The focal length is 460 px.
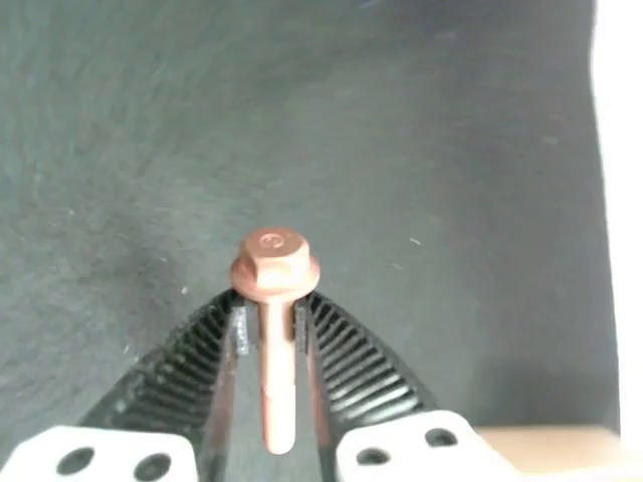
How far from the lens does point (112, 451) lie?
0.071 m

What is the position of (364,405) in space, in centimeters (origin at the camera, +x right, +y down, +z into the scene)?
(1.0, 3.2, 8.7)

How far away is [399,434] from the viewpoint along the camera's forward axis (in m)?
0.078

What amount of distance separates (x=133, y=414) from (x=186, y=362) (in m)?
0.015

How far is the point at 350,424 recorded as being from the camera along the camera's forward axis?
8.3cm

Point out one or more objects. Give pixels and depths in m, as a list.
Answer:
- copper bolt [272, 271]: 0.114 m

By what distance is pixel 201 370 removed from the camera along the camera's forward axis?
0.092 metres

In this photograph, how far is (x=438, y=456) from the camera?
7.5 centimetres

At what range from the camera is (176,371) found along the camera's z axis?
9.2cm

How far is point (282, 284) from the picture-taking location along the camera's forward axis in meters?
0.114

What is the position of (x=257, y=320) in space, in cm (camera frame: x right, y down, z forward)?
(-1.5, 2.3, 12.1)

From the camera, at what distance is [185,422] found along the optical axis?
0.264ft
